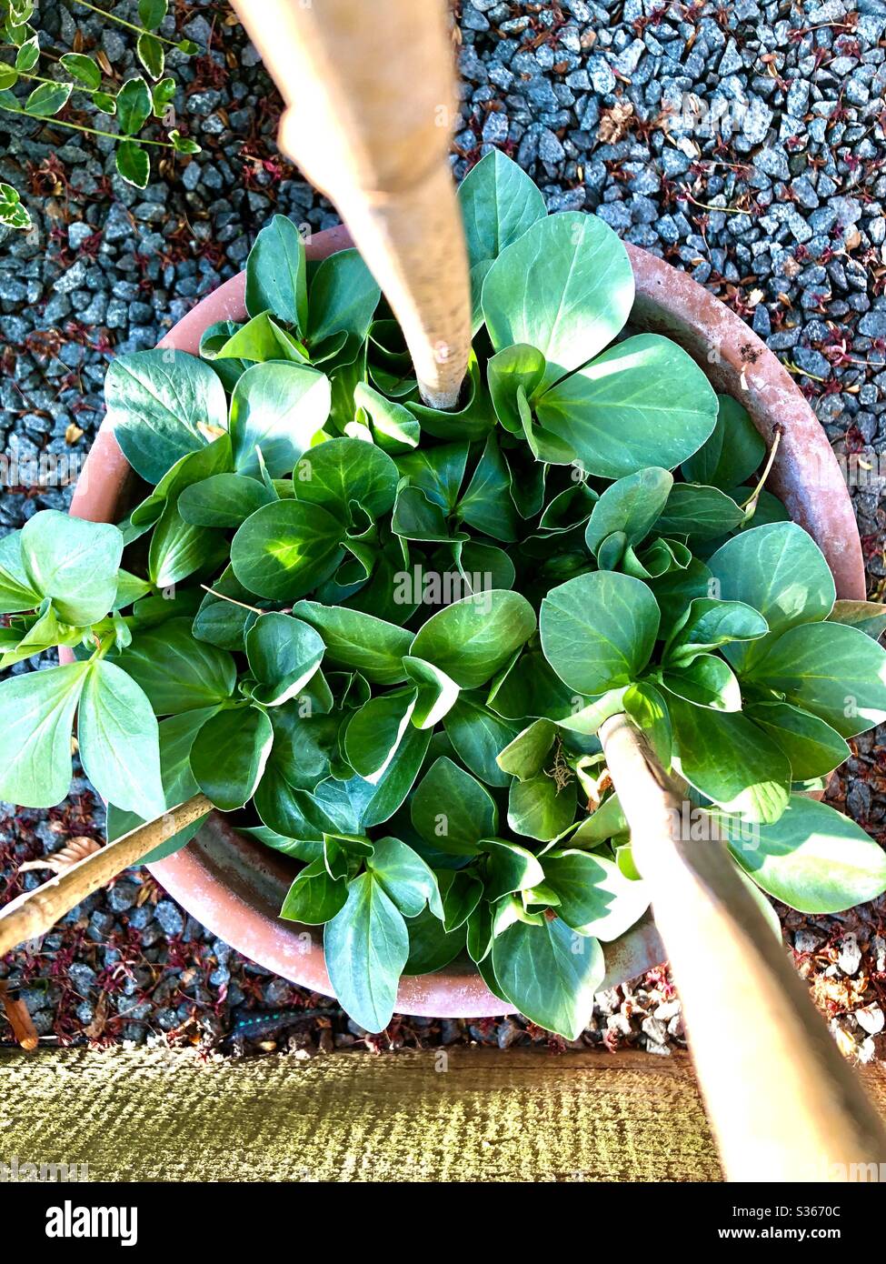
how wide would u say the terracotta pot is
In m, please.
0.369 m

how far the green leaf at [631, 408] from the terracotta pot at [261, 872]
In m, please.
0.274 m

